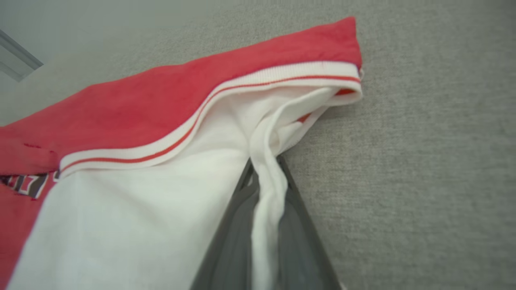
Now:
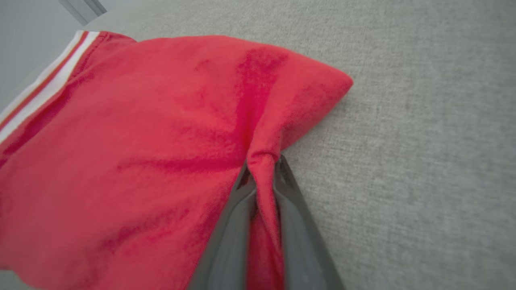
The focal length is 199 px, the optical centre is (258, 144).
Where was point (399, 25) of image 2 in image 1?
[227, 41]
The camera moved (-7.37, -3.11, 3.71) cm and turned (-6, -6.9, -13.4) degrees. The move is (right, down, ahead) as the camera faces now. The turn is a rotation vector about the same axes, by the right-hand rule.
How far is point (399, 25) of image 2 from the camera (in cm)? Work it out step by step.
Match in image 1: (227, 41)
Lens distortion: small
With the camera's turn undone = (227, 41) rotated by (6, 6.9, 13.4) degrees = (278, 12)
Parallax in x = 278 - 399 = -121 px
Pixels from centre = 278 - 258 = 20 px
Depth = (focal length * move right - pixels from centre * move ahead) / parallax = (199 * (-7.37) - 20 * 3.71) / (-121) = (-1466.63 - 74.2) / (-121) = -1540.83 / (-121) = 12.7 cm
